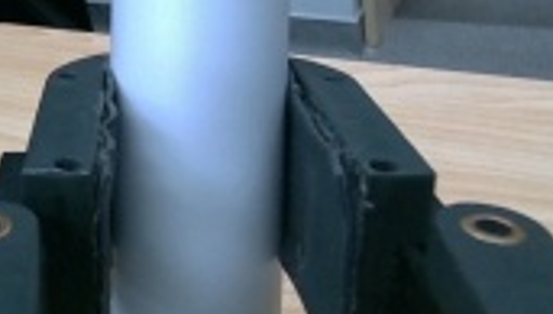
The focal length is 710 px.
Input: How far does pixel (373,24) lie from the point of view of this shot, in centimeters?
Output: 149.7 centimeters
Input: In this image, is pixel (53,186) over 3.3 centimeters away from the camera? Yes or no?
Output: Yes
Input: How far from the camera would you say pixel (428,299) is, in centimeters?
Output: 7.7 centimeters
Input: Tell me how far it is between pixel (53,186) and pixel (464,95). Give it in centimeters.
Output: 39.1 centimeters
